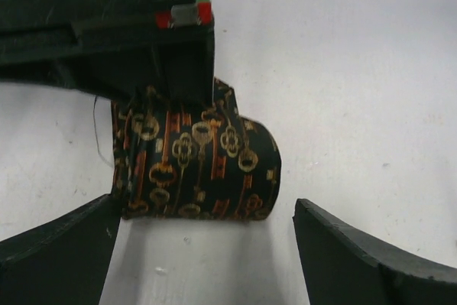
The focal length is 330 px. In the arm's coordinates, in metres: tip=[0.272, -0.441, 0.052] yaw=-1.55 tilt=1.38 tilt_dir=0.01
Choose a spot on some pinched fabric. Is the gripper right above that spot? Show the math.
Pinched fabric: pixel (199, 160)
Going straight down, the gripper lands at: (205, 208)
Error right in the image ≈ -0.004 m
Error up in the image ≈ 0.015 m
Image right, in the arm's axes = (cos(yaw), sin(yaw)) = (cos(-1.55), sin(-1.55)) = (0.021, -1.000)
Image up, in the arm's axes = (-sin(yaw), cos(yaw)) = (1.000, 0.021)
Move = error right × image right + error up × image up = -0.004 × (0.021, -1.000) + 0.015 × (1.000, 0.021) = (0.015, 0.004) m
Goal = tip + move = (0.272, -0.441) + (0.015, 0.004) = (0.287, -0.437) m
Length of the move = √(0.015² + 0.004²) = 0.016 m
Lined up (within 0.02 m)? 0.016 < 0.02, so yes
